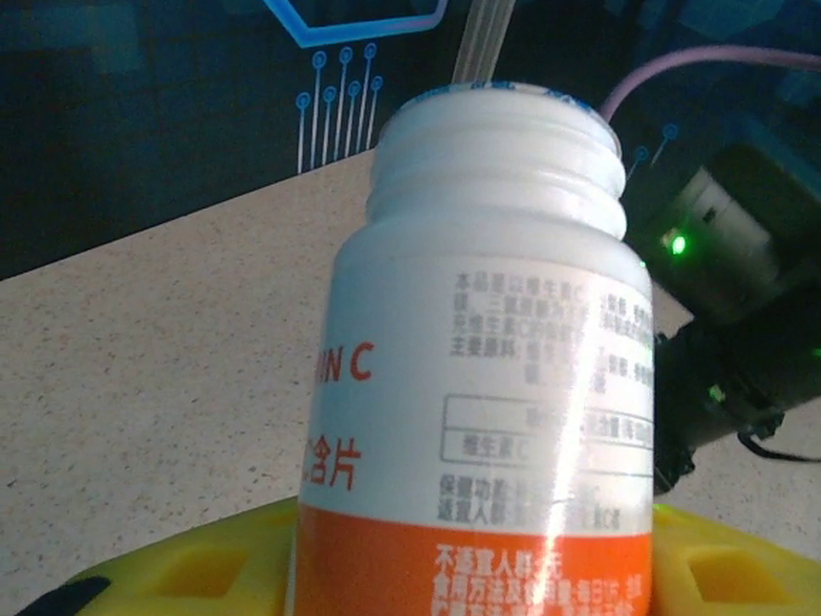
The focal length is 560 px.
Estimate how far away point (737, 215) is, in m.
0.206
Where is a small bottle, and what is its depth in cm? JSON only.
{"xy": [477, 486], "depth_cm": 5.0}
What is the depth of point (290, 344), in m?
0.450
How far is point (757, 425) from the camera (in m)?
0.259
